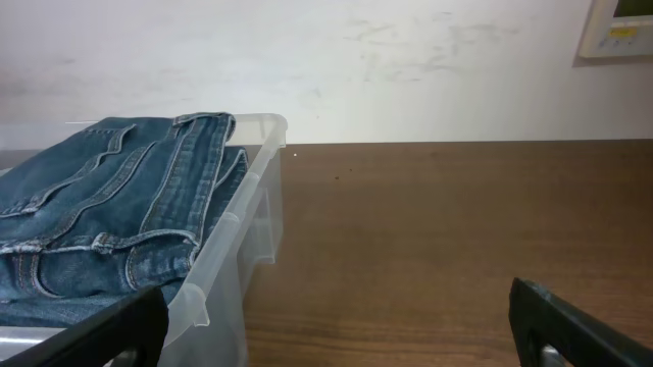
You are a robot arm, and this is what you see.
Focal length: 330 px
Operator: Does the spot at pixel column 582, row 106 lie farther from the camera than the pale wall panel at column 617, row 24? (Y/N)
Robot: Y
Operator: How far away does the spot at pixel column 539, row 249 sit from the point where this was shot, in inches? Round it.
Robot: around 14 in
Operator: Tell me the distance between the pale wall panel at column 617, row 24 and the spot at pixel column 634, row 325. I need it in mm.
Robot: around 432 mm
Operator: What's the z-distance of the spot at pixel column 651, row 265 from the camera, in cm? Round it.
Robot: around 32 cm
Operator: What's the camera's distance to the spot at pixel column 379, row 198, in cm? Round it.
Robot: around 45 cm
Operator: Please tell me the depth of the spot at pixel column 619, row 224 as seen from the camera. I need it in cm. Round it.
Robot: around 38 cm
